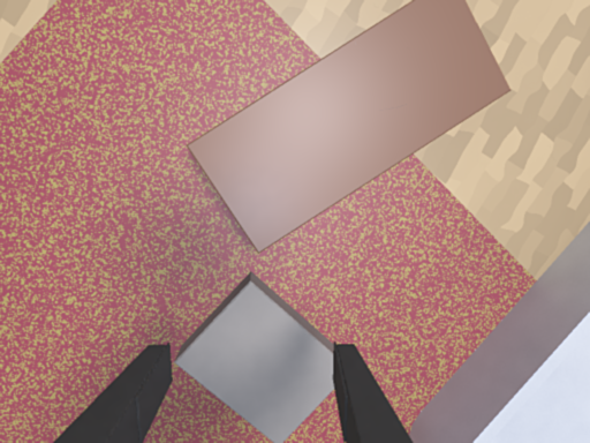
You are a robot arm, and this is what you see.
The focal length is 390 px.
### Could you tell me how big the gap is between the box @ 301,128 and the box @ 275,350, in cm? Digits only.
1.5

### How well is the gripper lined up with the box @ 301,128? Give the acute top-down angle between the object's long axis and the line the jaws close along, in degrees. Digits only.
32

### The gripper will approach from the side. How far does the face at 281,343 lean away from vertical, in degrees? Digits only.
90

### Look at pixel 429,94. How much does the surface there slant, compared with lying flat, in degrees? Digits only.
0

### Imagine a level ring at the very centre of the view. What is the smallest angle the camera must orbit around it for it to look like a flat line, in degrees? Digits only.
81

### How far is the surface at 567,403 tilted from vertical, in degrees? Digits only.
90

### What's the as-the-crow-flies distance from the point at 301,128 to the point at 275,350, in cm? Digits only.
11.5

